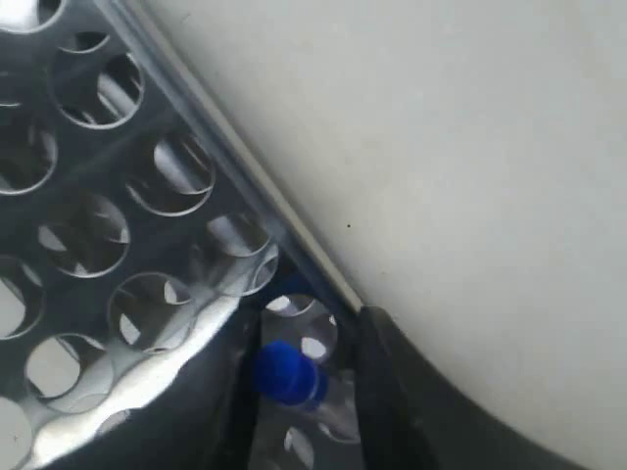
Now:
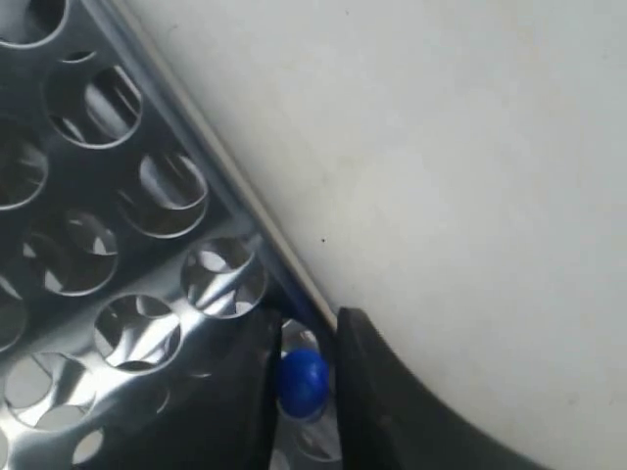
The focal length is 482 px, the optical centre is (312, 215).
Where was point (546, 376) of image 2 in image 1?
[583, 349]
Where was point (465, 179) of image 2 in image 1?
[480, 141]
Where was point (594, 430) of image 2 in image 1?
out of view
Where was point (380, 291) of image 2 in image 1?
[394, 265]
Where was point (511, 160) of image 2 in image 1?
[530, 116]
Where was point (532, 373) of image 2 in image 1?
[568, 346]
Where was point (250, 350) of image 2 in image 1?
on the gripper
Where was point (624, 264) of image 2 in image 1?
out of view
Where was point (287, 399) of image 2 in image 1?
moved
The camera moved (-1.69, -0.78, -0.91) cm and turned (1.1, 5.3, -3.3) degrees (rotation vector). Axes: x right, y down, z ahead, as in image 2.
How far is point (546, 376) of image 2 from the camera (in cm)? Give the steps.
Match in image 1: (583, 349)
Lens distortion: small
With the camera's turn undone = (583, 349) rotated by (-1.1, -5.3, 3.3) degrees = (520, 366)
Shift in x = 520 − 546 = -26 px
Pixels from centre = 520 − 312 = 208 px
Depth = (focal length × move right − pixels from centre × move ahead) / shift = (482 × (-1.69) − 208 × (-0.91)) / (-26) = (-814.58 − (-189.28)) / (-26) = -625.3 / (-26) = 24.0 cm
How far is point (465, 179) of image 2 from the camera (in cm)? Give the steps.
Match in image 1: (480, 141)
Lens distortion: small
With the camera's turn undone = (480, 141) rotated by (-1.1, -5.3, 3.3) degrees = (435, 161)
Shift in x = 435 − 465 = -30 px
Pixels from centre = 435 − 312 = 123 px
Depth = (focal length × move right − pixels from centre × move ahead) / shift = (482 × (-1.69) − 123 × (-0.91)) / (-30) = (-814.58 − (-111.93)) / (-30) = -702.65 / (-30) = 23.4 cm
